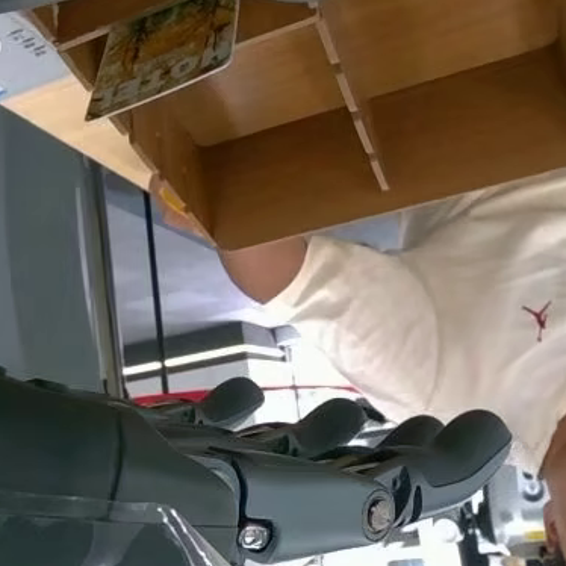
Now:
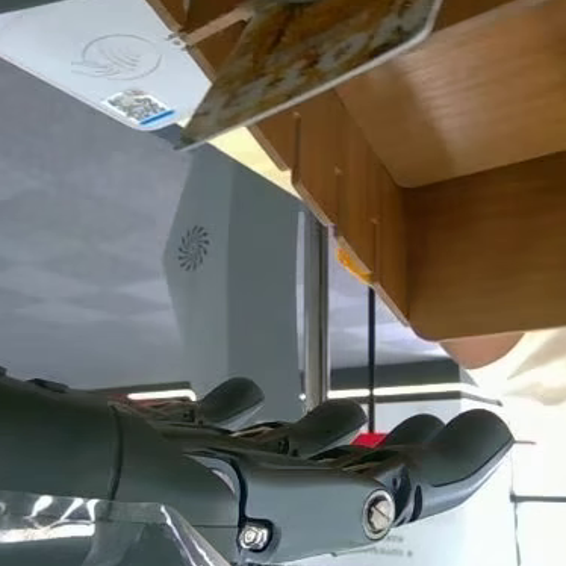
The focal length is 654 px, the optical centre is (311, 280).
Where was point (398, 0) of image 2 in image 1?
[211, 39]
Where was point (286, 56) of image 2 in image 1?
[147, 66]
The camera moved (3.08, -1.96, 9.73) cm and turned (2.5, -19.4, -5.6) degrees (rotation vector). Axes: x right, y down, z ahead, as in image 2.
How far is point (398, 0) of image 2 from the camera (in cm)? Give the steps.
In image 1: (211, 39)
Lens distortion: small
Corrected for the turn = (211, 39) rotated by (-2.5, 19.4, 5.6) degrees = (457, 71)
Shift in y = 71 - 0 = 71 px
Pixels from centre = 71 - 280 = -209 px
Depth = (focal length * move down - pixels from centre * move ahead) / shift = (654 * (-1.96) - (-209) * 9.73) / 71 = (-1281.84 - (-2033.57)) / 71 = 751.73 / 71 = 10.6 cm
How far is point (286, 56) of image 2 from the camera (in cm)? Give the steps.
In image 1: (147, 66)
Lens distortion: small
Corrected for the turn = (147, 66) rotated by (-2.5, 19.4, 5.6) degrees = (392, 98)
Shift in x = 392 - 286 = 106 px
Pixels from centre = 392 - 311 = 81 px
Depth = (focal length * move right - pixels from centre * move ahead) / shift = (654 * 3.08 - 81 * 9.73) / 106 = (2014.32 - 788.13) / 106 = 1226.19 / 106 = 11.6 cm
